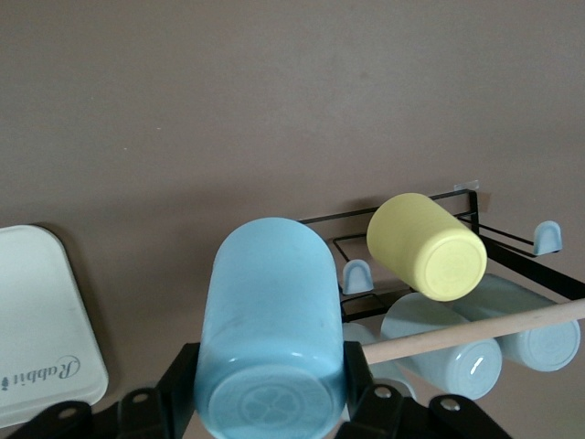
**Question:** The spot at pixel (299,410) — depth, in meters? Answer in JSON.
**Answer:** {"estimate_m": 0.123}

**Question:** The bare pale-tipped peg at (356,275) — depth, in meters? Answer in JSON.
**Answer:** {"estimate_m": 0.251}

**Question:** The spot at pixel (419,304) — depth, in meters? Answer in JSON.
**Answer:** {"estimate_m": 0.328}

**Question:** The light blue cup at (270,343) — depth, in meters? Answer in JSON.
**Answer:** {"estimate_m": 0.119}

